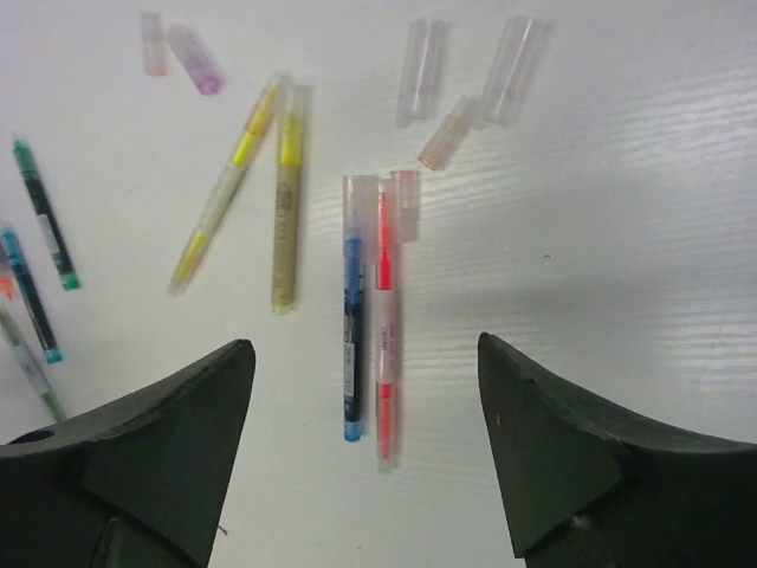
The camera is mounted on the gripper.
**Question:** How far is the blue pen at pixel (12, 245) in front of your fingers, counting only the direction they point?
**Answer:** 186 mm.

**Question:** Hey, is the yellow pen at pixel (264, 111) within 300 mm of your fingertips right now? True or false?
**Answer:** True.

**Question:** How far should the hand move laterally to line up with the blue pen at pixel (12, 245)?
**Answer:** Left: 292 mm.

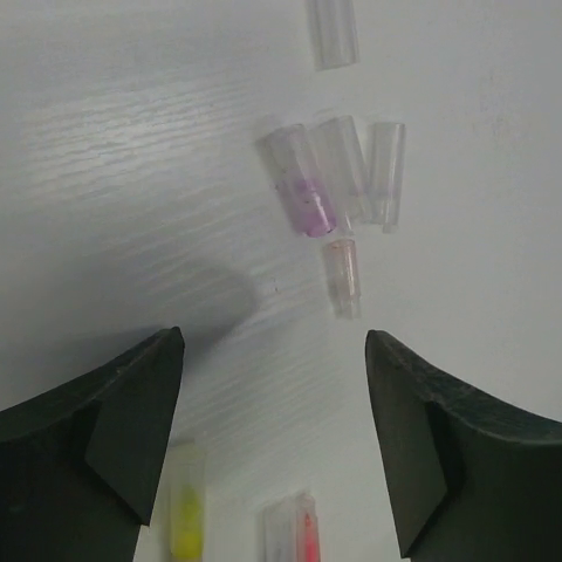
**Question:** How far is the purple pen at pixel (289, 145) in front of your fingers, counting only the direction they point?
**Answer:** 53 mm.

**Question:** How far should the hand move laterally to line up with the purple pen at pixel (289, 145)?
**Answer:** Right: 6 mm.

